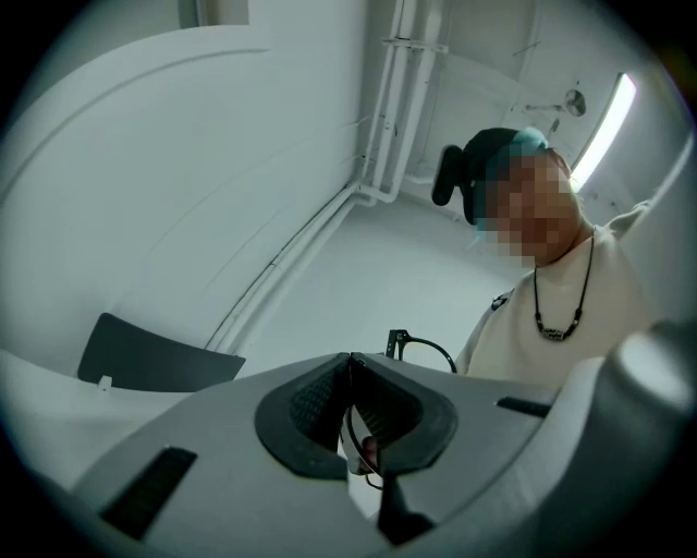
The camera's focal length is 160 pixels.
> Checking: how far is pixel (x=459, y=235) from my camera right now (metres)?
Roughly 1.903 metres from the viewpoint.
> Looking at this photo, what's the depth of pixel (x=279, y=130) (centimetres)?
Maybe 58.3 centimetres.
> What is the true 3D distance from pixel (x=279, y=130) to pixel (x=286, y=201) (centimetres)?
I'd say 38.9 centimetres.
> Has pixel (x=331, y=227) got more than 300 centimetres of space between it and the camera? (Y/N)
N.
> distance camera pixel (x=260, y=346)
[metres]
It's about 0.966 metres away.
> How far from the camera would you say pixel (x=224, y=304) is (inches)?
The camera is 29.0 inches from pixel (x=224, y=304).
